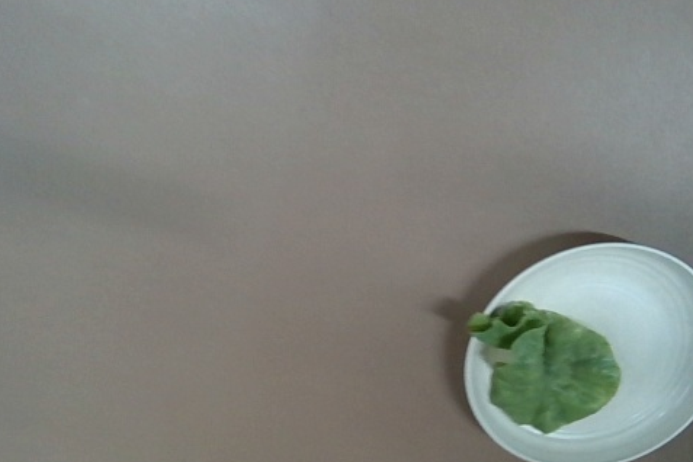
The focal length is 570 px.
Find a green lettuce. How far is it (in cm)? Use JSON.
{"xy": [555, 369], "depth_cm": 45.1}
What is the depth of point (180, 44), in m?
0.38
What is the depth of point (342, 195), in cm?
41.4
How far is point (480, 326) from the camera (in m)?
0.42
